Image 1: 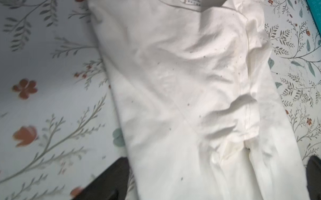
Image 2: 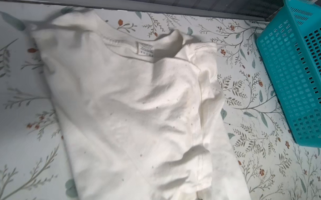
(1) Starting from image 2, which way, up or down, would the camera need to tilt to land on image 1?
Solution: down
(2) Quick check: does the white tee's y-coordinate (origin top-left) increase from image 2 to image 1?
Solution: no
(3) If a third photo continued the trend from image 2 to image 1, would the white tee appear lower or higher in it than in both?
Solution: higher
